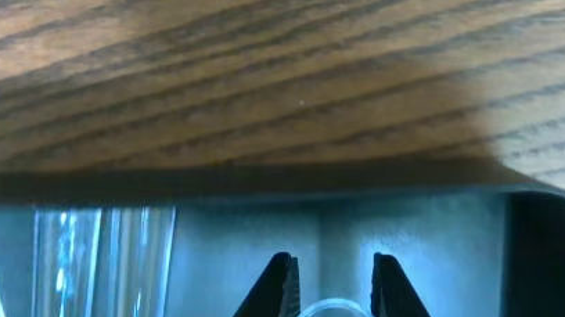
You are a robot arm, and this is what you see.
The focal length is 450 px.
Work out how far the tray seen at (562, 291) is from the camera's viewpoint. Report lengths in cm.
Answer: 10 cm
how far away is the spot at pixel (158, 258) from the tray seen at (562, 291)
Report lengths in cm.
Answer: 11 cm
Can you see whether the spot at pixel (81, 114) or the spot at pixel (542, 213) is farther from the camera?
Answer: The spot at pixel (81, 114)
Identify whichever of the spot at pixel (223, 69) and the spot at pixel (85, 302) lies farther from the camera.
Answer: The spot at pixel (85, 302)
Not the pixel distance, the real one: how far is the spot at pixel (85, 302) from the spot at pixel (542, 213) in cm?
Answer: 14 cm
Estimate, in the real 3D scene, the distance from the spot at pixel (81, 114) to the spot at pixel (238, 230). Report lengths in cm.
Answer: 6 cm
